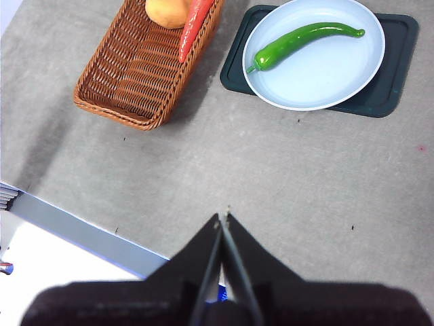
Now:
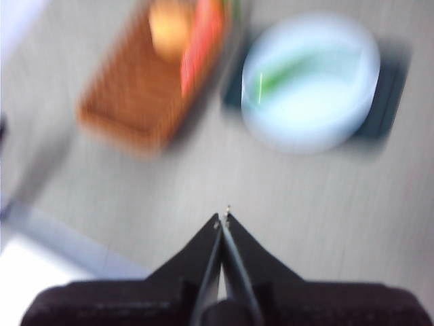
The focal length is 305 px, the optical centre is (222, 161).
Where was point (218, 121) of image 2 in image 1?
[220, 96]
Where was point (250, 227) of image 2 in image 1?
[257, 205]
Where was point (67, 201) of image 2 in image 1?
[71, 188]
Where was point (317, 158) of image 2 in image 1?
[324, 131]
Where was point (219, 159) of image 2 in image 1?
[222, 137]
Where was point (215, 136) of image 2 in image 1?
[218, 115]
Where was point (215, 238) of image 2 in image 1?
on the gripper
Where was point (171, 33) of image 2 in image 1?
[165, 8]
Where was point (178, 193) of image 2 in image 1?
[182, 174]
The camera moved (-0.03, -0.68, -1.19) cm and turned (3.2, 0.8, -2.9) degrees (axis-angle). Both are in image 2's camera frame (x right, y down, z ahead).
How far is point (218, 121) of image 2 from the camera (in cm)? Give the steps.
In image 1: (220, 96)
Lens distortion: small
Without the rotation = (220, 96) rotated by (-3.2, -0.8, 2.9) degrees = (219, 113)
Shift in y = 113 - 121 = -8 px, too small to triangulate
Estimated depth ≈ 52.8 cm
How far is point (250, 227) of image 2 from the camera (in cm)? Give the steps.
In image 1: (257, 205)
Lens distortion: small
Without the rotation = (257, 205) rotated by (-3.2, -0.8, 2.9) degrees = (250, 224)
Shift in y = 224 - 227 = -3 px, too small to triangulate
Estimated depth ≈ 44.2 cm
